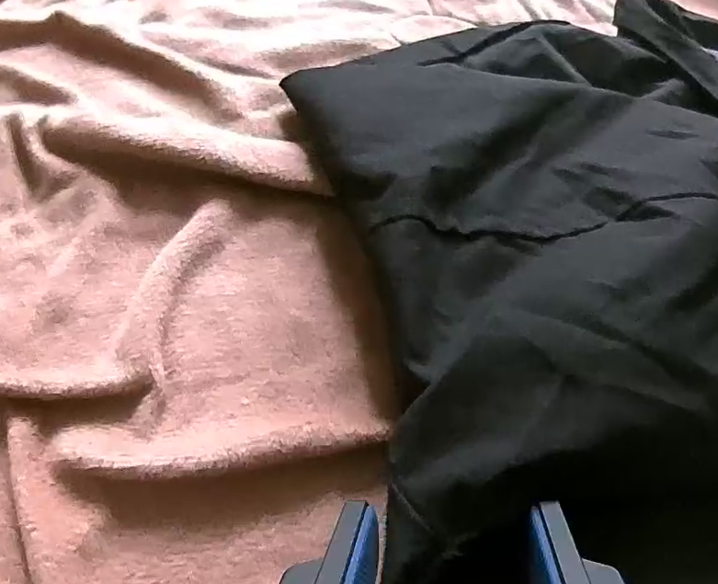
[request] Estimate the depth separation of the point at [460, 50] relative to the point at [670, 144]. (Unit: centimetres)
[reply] 6.1 cm.
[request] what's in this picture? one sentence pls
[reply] A black piece of fabric, probably a garment, lies on a rumpled pinkish fleecy blanket, with two blue-and-grey gripper fingertips at the bottom edge.
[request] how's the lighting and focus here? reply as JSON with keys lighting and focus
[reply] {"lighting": "bright at the top, darker toward the bottom right", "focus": "slightly soft"}
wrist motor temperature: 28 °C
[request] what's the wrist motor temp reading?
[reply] The wrist motor temperature is 28 °C.
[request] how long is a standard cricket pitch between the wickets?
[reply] A standard cricket pitch is 22 yards long, about 20.12 m.
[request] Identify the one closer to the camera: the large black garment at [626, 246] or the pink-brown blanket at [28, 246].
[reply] The large black garment.
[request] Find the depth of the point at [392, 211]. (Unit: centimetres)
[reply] 15.7 cm.
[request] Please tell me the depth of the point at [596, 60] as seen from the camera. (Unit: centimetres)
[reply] 24.1 cm.
